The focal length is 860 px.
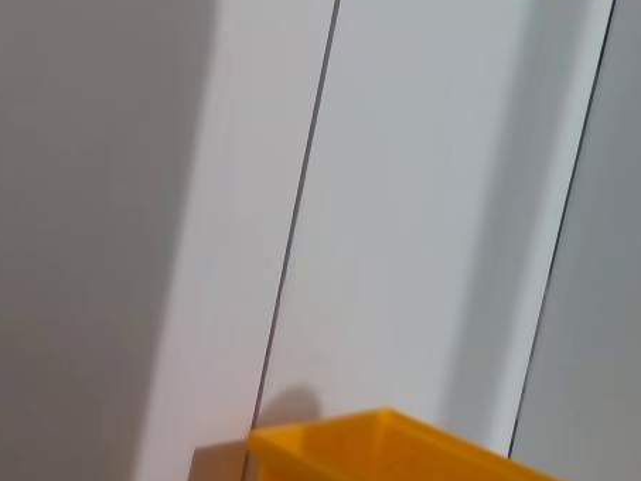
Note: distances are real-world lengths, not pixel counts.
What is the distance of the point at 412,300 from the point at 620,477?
0.949ft

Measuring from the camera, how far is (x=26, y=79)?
311 mm

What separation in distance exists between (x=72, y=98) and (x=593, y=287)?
0.518 metres

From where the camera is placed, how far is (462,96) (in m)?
0.545

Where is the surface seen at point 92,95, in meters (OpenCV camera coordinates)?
(-0.088, -0.056, 0.333)

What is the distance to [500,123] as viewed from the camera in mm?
598

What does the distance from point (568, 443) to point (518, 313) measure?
13.2 cm

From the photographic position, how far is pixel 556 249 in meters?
0.736

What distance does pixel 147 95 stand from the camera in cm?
35.2

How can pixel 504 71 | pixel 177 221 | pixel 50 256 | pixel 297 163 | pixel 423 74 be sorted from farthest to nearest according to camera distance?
pixel 504 71
pixel 423 74
pixel 297 163
pixel 177 221
pixel 50 256

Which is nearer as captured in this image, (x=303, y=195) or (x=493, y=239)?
(x=303, y=195)

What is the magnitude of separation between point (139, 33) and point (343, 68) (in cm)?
12.9

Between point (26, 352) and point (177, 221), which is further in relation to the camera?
point (177, 221)

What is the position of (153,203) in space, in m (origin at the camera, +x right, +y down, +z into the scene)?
(-0.071, -0.016, 0.368)

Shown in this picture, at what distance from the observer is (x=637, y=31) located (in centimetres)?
69.5

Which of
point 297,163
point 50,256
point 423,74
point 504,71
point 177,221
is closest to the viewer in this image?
point 50,256

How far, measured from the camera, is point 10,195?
1.033ft

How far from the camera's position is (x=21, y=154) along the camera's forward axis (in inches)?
12.43

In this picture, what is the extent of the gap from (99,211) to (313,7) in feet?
0.484

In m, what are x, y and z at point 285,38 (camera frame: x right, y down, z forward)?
(-0.017, -0.095, 0.404)

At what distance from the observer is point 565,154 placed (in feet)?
2.303

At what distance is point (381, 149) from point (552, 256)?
307 mm

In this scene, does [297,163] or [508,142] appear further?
[508,142]
